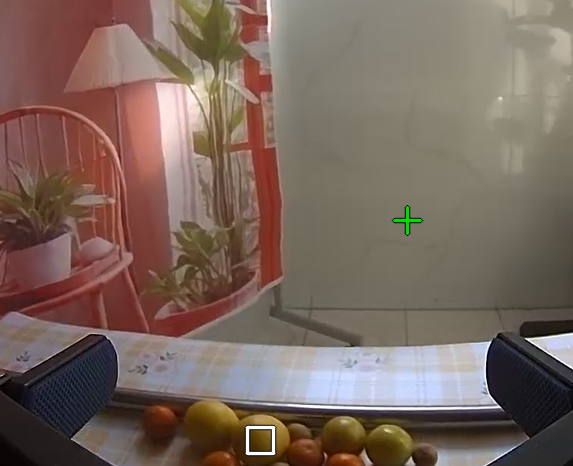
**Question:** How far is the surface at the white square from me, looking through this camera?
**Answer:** 20.8 inches

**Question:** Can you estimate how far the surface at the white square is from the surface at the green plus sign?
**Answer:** 47.4 inches

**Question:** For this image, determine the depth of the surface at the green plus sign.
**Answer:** 64.8 inches

